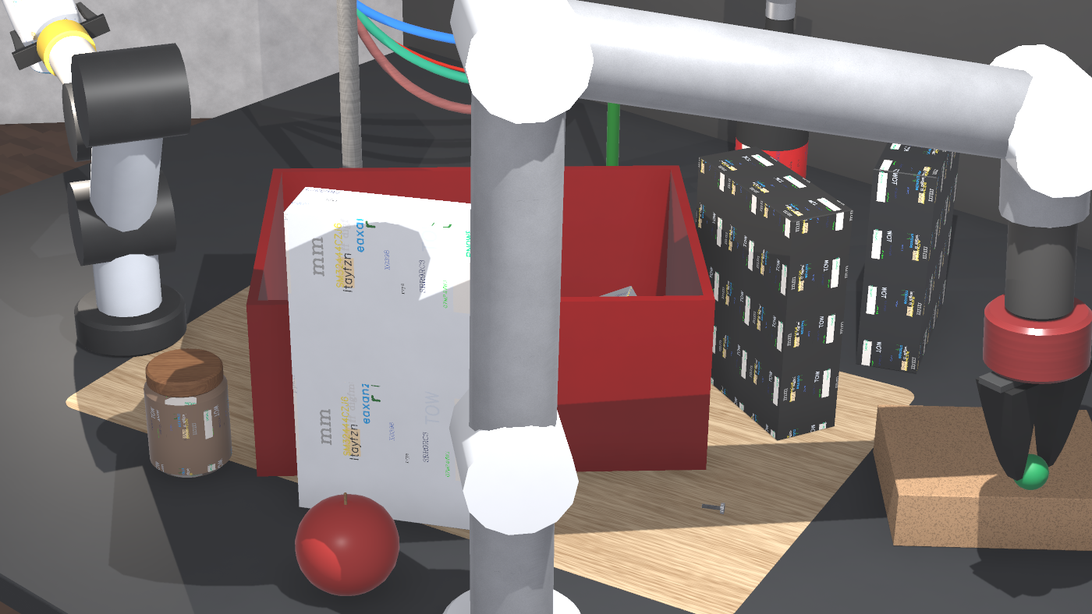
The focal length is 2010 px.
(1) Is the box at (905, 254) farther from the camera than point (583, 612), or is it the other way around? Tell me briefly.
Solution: The box at (905, 254) is more distant.
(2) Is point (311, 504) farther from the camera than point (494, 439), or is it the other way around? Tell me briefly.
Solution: Point (311, 504) is more distant.
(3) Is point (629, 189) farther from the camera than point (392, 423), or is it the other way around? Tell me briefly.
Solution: Point (629, 189) is more distant.
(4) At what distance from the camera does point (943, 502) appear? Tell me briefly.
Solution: The camera is 1.67 meters from point (943, 502).
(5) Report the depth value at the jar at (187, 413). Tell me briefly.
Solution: It's 1.74 meters away.
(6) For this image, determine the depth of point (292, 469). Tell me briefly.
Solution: Roughly 1.78 meters from the viewpoint.
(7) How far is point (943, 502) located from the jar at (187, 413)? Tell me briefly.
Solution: Looks like 0.65 meters.
